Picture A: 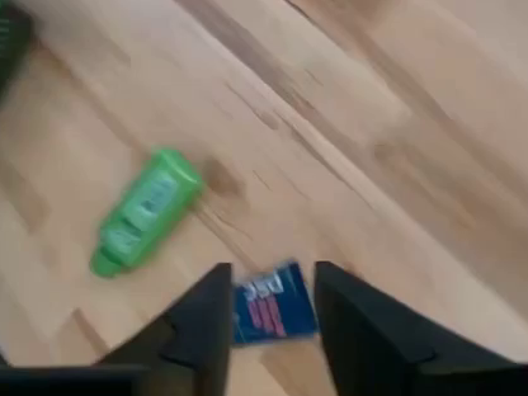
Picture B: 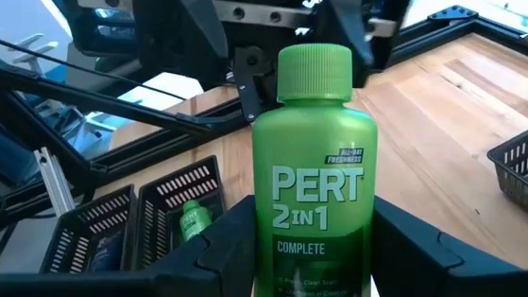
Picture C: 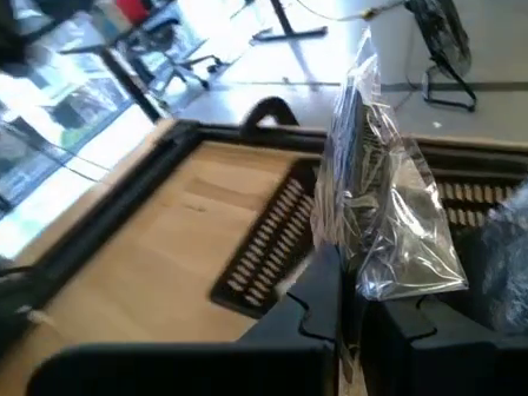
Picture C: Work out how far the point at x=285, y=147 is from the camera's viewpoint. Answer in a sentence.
The point at x=285, y=147 has a depth from the camera of 18.8 in.
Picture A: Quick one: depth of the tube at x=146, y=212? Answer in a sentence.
From the lens, the tube at x=146, y=212 is about 10.3 in away.
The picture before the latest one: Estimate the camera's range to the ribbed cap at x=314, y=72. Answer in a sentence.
The ribbed cap at x=314, y=72 is at a depth of 3.3 in.
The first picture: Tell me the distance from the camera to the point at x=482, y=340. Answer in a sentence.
Looking through the camera, the point at x=482, y=340 is about 9.0 in away.
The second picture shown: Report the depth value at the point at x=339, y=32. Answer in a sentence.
From the lens, the point at x=339, y=32 is about 5.0 in away.
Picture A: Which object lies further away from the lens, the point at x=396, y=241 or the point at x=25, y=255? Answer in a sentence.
Of the point at x=396, y=241 and the point at x=25, y=255, the one farther from the camera is the point at x=25, y=255.
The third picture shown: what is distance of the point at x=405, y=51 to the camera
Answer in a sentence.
From the lens, the point at x=405, y=51 is about 84.9 in away.
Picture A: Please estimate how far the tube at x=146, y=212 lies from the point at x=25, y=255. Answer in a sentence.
A straight line from the tube at x=146, y=212 to the point at x=25, y=255 would be 5.7 in long.
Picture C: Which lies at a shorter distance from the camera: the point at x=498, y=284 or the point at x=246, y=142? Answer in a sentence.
Weighing the point at x=498, y=284 against the point at x=246, y=142 for camera distance, the nearer is the point at x=498, y=284.
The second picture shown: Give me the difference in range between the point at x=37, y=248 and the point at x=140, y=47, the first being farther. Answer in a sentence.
The extra depth of the point at x=37, y=248 over the point at x=140, y=47 is 68.7 in.
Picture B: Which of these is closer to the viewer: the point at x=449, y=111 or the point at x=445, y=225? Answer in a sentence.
In the comparison between the point at x=449, y=111 and the point at x=445, y=225, the closer to the camera is the point at x=445, y=225.
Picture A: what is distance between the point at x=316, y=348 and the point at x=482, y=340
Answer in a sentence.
Measured in 3D, the distance from the point at x=316, y=348 to the point at x=482, y=340 is 3.7 in.
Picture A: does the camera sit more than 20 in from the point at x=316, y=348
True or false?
false
